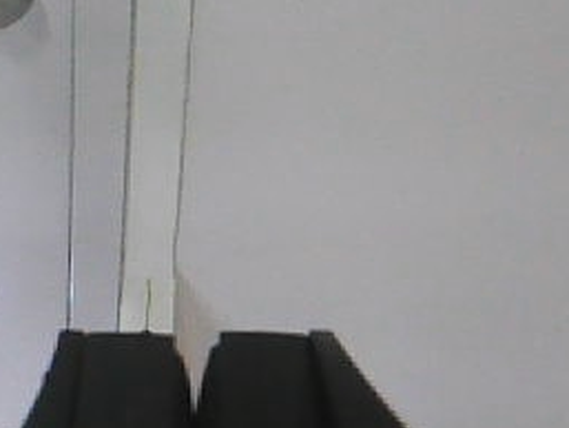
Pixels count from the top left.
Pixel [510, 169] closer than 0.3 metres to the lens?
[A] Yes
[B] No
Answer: B
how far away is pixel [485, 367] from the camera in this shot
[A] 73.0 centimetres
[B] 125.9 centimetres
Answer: A
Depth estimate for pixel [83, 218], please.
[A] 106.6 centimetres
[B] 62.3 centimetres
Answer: B
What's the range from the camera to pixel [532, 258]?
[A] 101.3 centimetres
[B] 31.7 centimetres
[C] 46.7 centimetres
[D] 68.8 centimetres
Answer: D
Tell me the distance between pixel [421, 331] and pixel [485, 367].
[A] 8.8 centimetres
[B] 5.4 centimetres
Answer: B
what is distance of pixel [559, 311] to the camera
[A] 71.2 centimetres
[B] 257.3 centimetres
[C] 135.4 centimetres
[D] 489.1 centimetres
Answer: A
